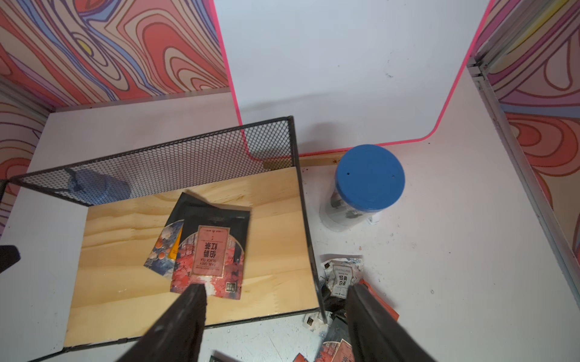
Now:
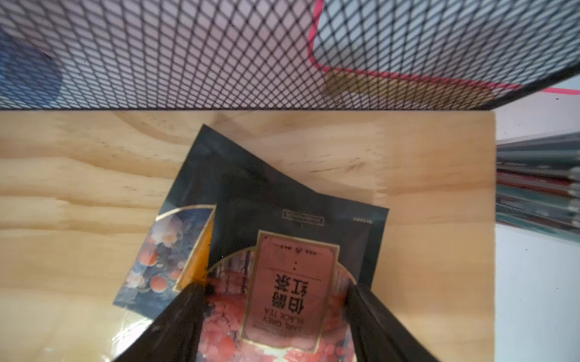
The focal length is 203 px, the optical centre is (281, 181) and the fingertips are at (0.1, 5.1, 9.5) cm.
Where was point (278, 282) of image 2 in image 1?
[206, 246]
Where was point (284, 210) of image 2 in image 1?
[209, 217]
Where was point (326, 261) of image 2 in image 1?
[224, 234]
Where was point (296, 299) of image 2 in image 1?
[212, 251]
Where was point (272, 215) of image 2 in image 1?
[204, 219]
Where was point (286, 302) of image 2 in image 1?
[209, 253]
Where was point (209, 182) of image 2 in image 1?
[183, 211]
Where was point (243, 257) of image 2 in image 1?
[192, 237]
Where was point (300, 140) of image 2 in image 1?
[217, 191]
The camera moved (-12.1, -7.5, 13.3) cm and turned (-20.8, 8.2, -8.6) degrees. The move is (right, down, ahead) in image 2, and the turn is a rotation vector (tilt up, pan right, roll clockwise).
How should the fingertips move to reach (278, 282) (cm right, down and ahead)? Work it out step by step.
In image 1: (206, 246)
Lens distortion: small
Without the rotation = (206, 246) rotated by (20.8, -8.2, 8.6) degrees = (171, 158)
Shift in y = 158 - 282 = -124 px
Pixels from centre = 158 - 181 = -23 px
Depth = (focal length * move down - pixels from centre * move ahead) / shift = (203 * (-7.5) - (-23) * 13.3) / (-124) = (-1522.5 - (-305.9)) / (-124) = -1216.6 / (-124) = 9.8 cm
Right of the camera ~ -0.1 cm
Down from the camera ~ 4.6 cm
Offset = (right, down, depth) - fingertips = (-0.1, 4.6, 9.8) - (0.1, 5.1, 9.5) = (-0.2, -0.5, 0.3) cm
Between the fingers? yes
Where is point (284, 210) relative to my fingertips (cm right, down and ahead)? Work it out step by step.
In image 1: (209, 217)
Lens distortion: small
Without the rotation = (209, 217) rotated by (20.8, -8.2, 8.6) degrees = (174, 128)
Shift in x = 174 - 284 = -110 px
Pixels from centre = 174 - 281 = -107 px
Depth = (focal length * move right - pixels from centre * move ahead) / shift = (203 * (-12.1) - (-107) * 13.3) / (-110) = (-2456.3 - (-1423.1)) / (-110) = -1033.2 / (-110) = 9.4 cm
Right of the camera = (x - centre x) * depth / focal length = (284 - 281) * 9.4 / 203 = 0.1 cm
Down from the camera = (y - centre y) * depth / focal length = (210 - 181) * 9.4 / 203 = 1.3 cm
Offset = (right, down, depth) - fingertips = (0.1, 1.3, 9.4) - (0.1, 5.1, 9.5) = (0.0, -3.8, -0.1) cm
Between the fingers? no
